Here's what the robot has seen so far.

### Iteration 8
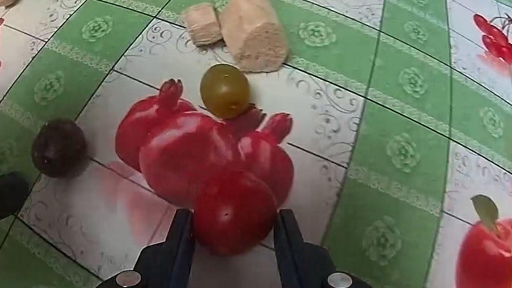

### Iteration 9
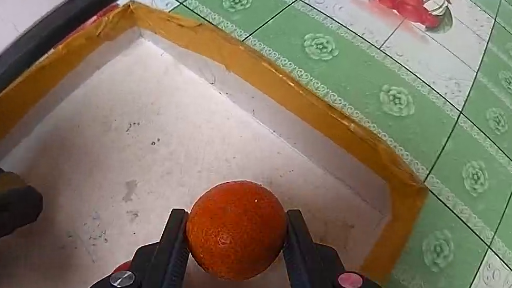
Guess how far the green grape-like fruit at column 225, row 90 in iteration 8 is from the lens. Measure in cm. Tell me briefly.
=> Somewhere near 14.4 cm.
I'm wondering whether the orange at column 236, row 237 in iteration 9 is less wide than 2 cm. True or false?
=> false
